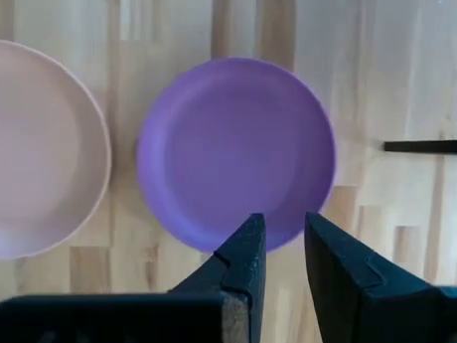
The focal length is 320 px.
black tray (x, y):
black tray not found
the purple plate at x=236, y=150 ahead of fingertips along the gripper's axis:
0.228 metres
